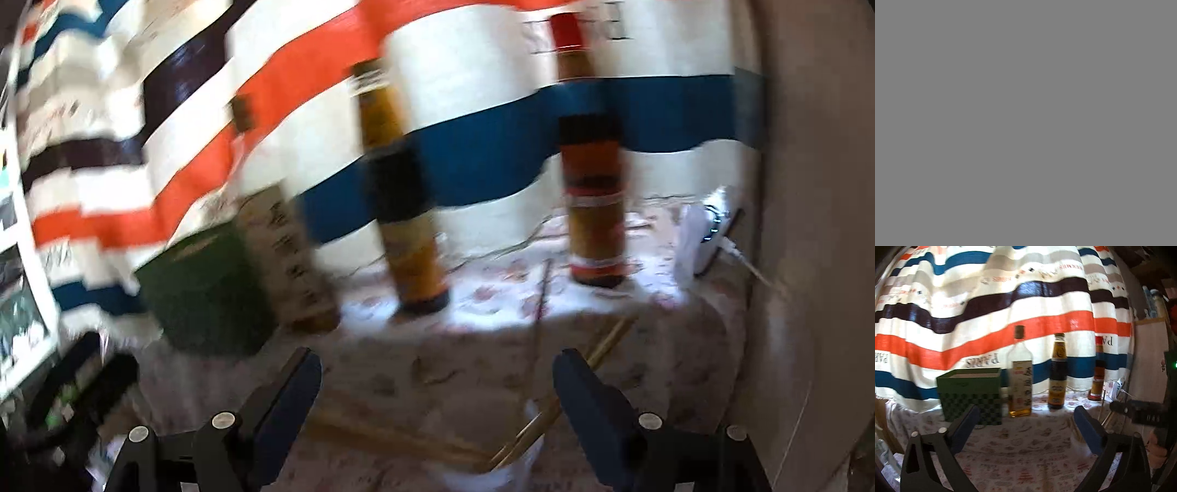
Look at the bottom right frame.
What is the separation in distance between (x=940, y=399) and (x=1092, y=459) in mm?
499

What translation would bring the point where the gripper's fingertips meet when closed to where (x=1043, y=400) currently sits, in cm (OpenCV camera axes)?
(6.8, 7.2, 30.0)

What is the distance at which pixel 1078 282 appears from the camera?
0.260 meters

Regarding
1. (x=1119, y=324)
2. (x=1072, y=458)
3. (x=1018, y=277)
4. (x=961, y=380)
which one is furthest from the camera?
(x=1119, y=324)

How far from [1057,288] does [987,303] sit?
233 millimetres

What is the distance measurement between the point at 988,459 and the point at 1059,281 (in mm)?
638

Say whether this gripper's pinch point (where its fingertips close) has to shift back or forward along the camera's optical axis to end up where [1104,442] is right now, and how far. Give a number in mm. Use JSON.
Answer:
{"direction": "back", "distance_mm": 75}

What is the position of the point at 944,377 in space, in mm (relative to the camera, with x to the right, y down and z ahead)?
(-229, 12, 272)

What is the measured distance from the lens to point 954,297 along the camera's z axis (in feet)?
0.983

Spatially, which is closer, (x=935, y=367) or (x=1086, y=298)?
(x=1086, y=298)

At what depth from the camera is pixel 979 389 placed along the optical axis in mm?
255

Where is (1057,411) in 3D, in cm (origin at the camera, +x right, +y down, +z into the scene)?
(10.6, 12.6, 35.2)

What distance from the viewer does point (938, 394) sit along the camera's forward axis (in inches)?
9.46

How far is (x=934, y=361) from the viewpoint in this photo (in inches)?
11.77

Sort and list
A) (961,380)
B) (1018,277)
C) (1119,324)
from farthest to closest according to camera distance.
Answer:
1. (1119,324)
2. (1018,277)
3. (961,380)

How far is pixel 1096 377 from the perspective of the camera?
38.5 centimetres

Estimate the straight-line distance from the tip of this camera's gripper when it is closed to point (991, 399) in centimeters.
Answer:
16.0

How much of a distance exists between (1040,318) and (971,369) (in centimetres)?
27.7

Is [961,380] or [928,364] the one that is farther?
[928,364]

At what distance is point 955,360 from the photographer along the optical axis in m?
0.321

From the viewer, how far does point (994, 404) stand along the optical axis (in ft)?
0.879

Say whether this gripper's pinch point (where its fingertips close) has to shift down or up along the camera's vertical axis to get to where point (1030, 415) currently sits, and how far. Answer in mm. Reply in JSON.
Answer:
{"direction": "down", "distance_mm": 94}

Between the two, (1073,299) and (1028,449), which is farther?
(1028,449)

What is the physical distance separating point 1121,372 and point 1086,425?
50.0 centimetres

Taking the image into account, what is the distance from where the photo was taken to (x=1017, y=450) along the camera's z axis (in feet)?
1.058

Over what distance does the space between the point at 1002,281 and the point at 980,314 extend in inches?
5.47

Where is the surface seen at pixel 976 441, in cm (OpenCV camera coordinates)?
(-15.4, 21.8, 29.4)
